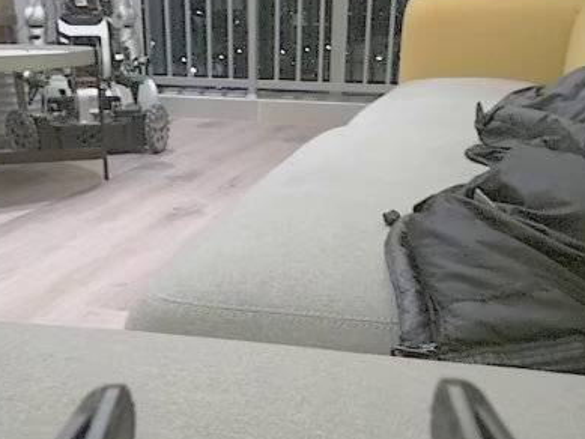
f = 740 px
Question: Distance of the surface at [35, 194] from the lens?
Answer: About 245.2 centimeters

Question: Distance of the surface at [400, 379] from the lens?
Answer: About 48.3 centimeters

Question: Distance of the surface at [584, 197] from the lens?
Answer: About 66.6 centimeters

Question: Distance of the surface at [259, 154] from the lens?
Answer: About 313.0 centimeters

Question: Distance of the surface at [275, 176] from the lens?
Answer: About 114.7 centimeters

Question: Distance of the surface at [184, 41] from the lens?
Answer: About 419.5 centimeters

